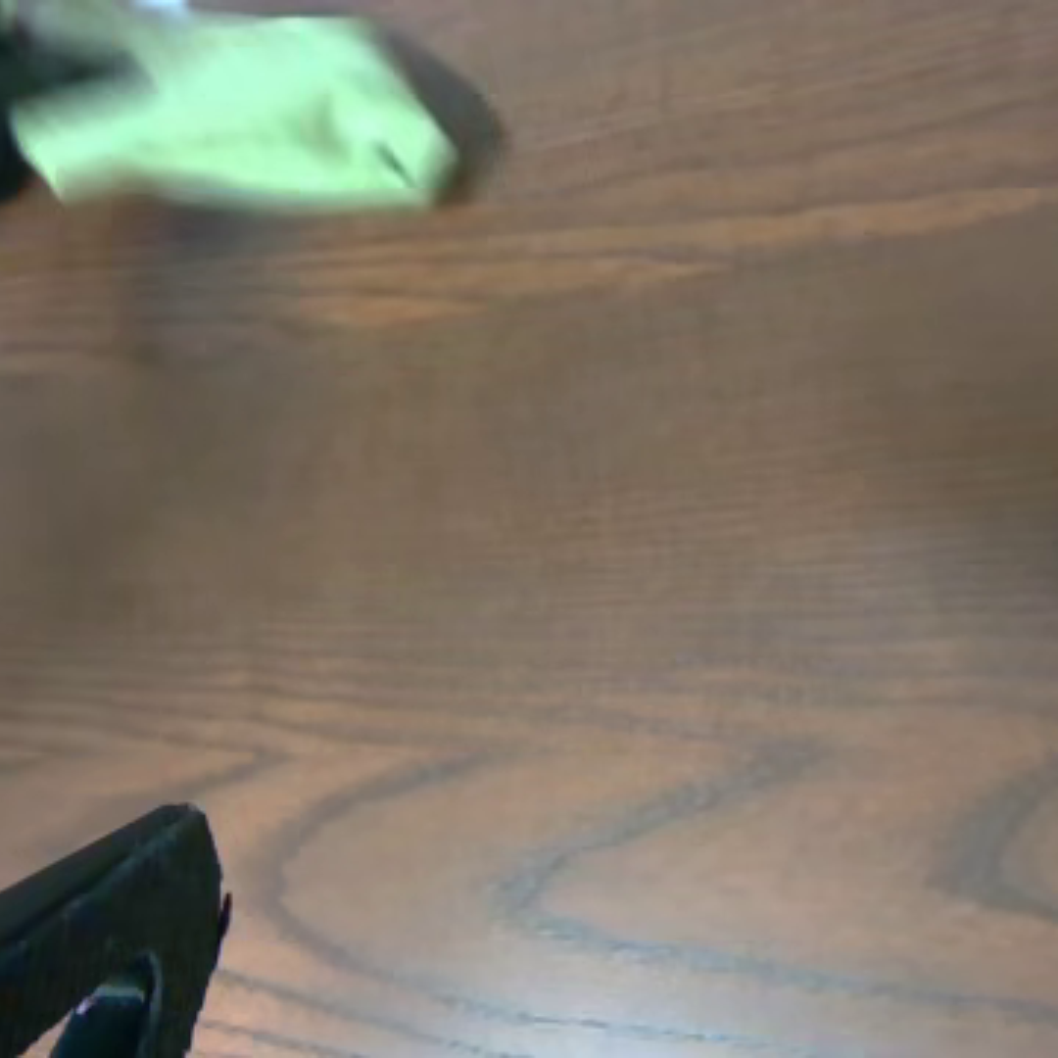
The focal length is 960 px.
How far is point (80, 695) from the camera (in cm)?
38.2
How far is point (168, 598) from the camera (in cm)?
38.5
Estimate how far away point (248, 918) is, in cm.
32.4
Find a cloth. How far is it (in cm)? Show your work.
Pixel: (254, 145)
Edges: (16, 114), (433, 114)
Size in the image = 433 - 16 = 417 px
Physical size ~ 14.9 cm
Depth = focal length * physical size / size in the image = 960 * 14.9 / 417 = 34.3 cm
